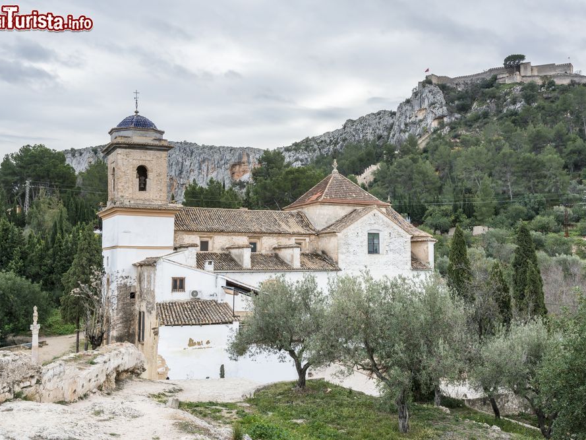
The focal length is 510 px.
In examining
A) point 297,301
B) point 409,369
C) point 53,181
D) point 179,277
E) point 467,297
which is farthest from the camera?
point 53,181

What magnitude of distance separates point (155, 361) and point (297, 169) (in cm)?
2941

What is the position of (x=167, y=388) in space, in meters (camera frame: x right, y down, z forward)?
(-3.91, 5.22, 15.79)

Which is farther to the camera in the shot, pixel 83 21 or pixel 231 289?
pixel 231 289

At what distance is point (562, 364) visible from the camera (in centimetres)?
1074

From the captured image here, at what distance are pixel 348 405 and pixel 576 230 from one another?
156 feet

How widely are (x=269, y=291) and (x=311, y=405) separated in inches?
158

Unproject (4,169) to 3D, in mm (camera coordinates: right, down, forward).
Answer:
(-35224, -6190, 61834)

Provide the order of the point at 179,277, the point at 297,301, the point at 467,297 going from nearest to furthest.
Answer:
the point at 297,301 < the point at 179,277 < the point at 467,297

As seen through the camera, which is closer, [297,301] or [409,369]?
[409,369]

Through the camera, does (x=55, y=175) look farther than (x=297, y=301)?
Yes

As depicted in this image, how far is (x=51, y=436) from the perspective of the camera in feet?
26.0

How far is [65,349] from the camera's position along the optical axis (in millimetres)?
29356

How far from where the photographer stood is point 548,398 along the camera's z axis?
486 inches

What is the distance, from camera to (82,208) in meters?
53.2

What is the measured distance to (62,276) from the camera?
1525 inches

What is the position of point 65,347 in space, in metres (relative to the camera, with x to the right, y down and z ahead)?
(-13.46, 7.53, 30.04)

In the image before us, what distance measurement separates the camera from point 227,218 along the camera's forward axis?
27.2 meters

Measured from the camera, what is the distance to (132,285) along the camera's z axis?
23591 mm

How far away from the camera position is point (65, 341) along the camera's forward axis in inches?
1267

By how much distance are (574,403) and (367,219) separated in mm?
17421

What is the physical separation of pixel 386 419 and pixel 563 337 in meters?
5.00

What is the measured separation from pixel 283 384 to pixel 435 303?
27.0 ft
